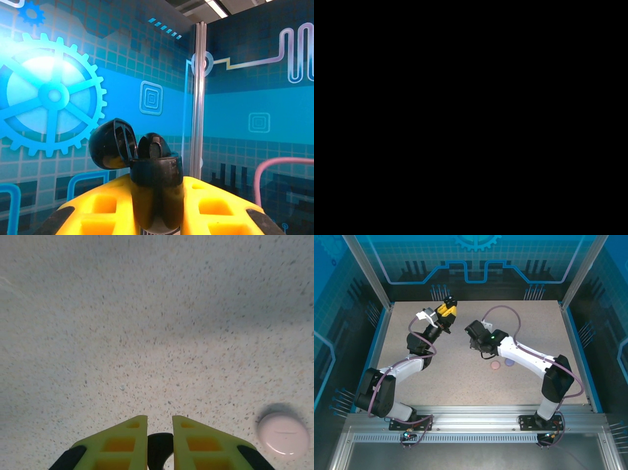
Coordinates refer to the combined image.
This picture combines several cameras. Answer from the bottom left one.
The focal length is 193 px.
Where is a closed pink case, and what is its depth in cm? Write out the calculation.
Location: (283, 435)
Edges: (273, 454), (293, 418)
Size in pixels = √((293 − 273)² + (454 − 418)²) = 41 px
Real size ≈ 4.5 cm
Depth = focal length × real size / size in pixels = 193 × 4.5 / 41 = 21.2 cm
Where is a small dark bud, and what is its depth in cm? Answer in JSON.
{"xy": [160, 451], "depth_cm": 9.0}
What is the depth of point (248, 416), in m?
0.23
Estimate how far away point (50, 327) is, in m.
0.34
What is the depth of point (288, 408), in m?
0.22
